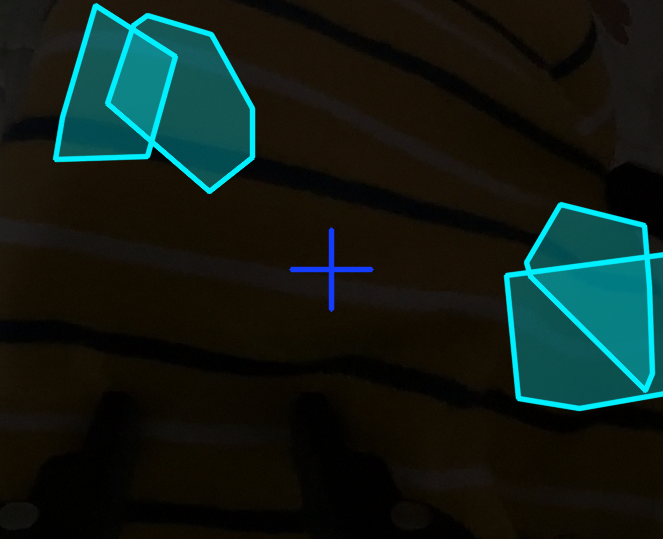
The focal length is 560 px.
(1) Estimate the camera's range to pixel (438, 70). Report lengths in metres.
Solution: 0.14 m
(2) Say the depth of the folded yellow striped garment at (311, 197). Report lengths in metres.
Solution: 0.11 m
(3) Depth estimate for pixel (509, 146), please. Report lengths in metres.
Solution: 0.14 m
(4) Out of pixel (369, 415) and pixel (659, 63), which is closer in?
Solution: pixel (369, 415)
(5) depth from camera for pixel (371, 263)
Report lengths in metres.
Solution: 0.12 m
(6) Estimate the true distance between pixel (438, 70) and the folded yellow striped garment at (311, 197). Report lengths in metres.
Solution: 0.06 m
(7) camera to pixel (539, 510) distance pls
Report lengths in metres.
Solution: 0.14 m
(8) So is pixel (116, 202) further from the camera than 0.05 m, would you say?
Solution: yes
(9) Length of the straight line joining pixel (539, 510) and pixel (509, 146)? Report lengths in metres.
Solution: 0.10 m
